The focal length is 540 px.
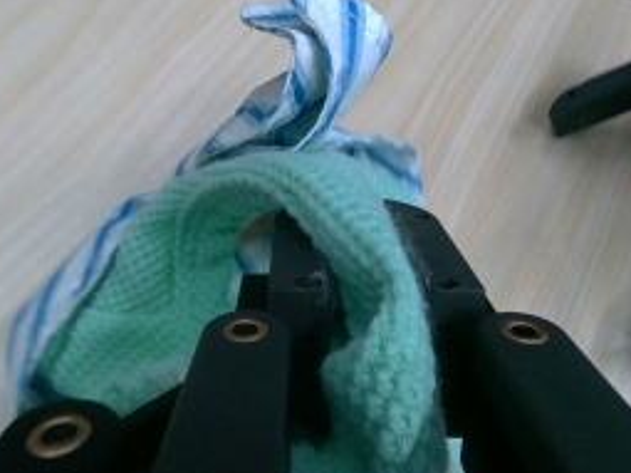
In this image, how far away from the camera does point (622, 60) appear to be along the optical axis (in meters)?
0.27

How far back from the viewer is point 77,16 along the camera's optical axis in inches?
8.25

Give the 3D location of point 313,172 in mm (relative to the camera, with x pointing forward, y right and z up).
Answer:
(98, -1, 12)

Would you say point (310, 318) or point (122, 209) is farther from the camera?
point (122, 209)

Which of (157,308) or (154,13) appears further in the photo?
(154,13)

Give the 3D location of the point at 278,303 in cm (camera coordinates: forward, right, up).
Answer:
(8.2, -0.6, -1.0)

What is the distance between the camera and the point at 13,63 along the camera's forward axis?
0.19 meters

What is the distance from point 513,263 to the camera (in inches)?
8.05

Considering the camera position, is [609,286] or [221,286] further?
[609,286]

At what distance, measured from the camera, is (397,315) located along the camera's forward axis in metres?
0.08

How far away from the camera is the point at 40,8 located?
207mm

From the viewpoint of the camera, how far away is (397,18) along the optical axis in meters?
0.25

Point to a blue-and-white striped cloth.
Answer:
[313,65]

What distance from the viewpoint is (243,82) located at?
8.43 inches

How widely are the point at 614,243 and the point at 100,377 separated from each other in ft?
0.64

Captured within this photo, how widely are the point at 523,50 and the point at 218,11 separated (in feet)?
0.48

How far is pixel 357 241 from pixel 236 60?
15.5cm

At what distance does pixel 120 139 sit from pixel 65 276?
0.182 feet
